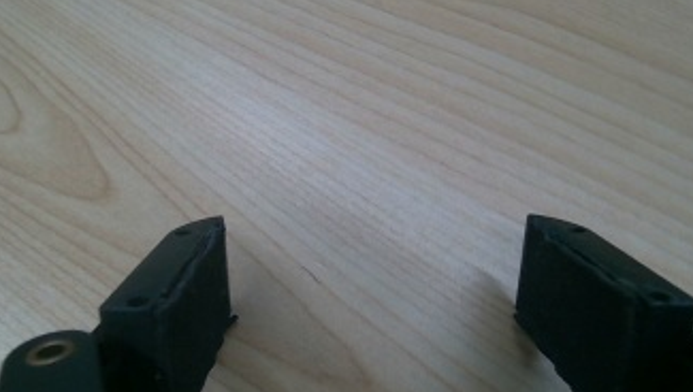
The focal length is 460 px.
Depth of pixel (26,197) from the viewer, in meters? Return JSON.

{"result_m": 0.119}

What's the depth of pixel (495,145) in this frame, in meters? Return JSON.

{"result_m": 0.134}

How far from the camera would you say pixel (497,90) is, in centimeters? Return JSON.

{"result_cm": 14.4}

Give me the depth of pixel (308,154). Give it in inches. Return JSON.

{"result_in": 5.1}

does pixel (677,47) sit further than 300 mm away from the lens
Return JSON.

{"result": false}

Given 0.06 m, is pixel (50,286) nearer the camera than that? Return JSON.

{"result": false}

